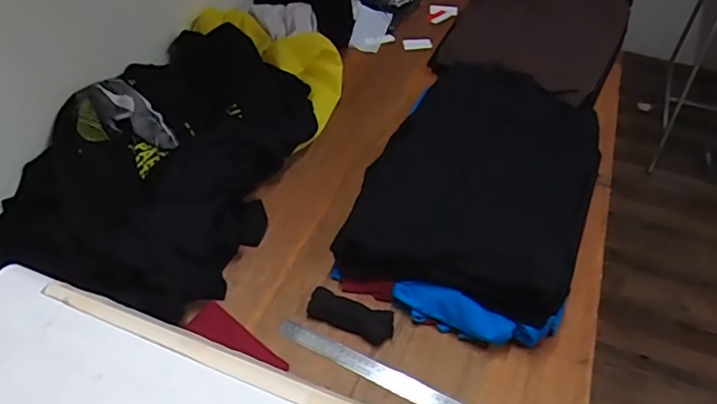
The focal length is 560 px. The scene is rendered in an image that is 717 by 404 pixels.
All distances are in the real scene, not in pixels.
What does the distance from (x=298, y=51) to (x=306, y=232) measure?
1.302 ft

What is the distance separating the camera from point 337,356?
79.1cm

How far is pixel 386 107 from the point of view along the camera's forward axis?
120.4 cm

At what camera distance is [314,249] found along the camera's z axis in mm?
912

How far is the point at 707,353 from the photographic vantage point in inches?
67.18

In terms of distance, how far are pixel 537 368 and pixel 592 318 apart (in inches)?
5.38

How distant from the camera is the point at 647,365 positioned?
1.645 meters

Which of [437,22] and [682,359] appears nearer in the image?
[437,22]

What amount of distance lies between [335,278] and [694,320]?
1446mm

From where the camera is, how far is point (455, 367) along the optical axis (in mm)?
784

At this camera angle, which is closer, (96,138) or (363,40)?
(96,138)

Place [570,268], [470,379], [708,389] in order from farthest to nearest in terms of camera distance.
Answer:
[708,389] → [570,268] → [470,379]

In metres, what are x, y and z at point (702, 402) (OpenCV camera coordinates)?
(0.966, 0.563, 1.567)

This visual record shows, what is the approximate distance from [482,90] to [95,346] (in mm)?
794

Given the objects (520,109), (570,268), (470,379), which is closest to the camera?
(470,379)

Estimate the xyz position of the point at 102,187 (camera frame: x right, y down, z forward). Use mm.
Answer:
(-397, -23, 864)

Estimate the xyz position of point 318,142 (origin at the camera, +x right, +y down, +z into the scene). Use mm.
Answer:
(-78, -116, 1090)

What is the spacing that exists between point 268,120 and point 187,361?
54.0 centimetres

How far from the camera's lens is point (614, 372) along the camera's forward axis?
1603 millimetres

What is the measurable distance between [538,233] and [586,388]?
24.3 cm

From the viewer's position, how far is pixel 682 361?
1.670 m

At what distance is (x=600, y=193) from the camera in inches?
40.40
